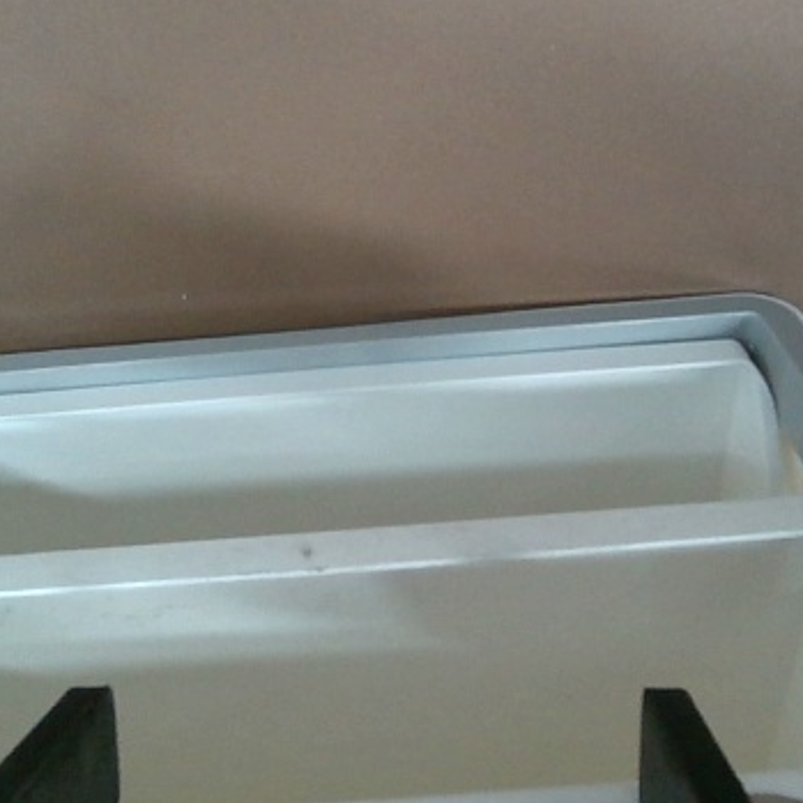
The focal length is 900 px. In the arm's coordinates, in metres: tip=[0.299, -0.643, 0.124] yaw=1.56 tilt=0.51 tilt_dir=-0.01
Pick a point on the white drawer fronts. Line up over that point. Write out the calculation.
White drawer fronts: pixel (316, 613)
Where the gripper would land: (379, 740)
Error right in the image ≈ -0.017 m
Error up in the image ≈ -0.008 m (as if seen from straight overhead; perspective puts the point's pixel above the landing spot)
Image right, in the arm's axes = (cos(yaw), sin(yaw)) = (cos(1.56), sin(1.56)) = (0.011, 1.000)
Image up, in the arm's axes = (-sin(yaw), cos(yaw)) = (-1.000, 0.011)
Move = error right × image right + error up × image up = -0.017 × (0.011, 1.000) + (-0.008) × (-1.000, 0.011) = (0.008, -0.017) m
New position = tip + move = (0.299, -0.643) + (0.008, -0.017) = (0.307, -0.660) m
Distance to move = √(0.008² + (-0.017)²) = 0.019 m
Lined up before moving (within 0.02 m)? 0.019 < 0.02, so yes
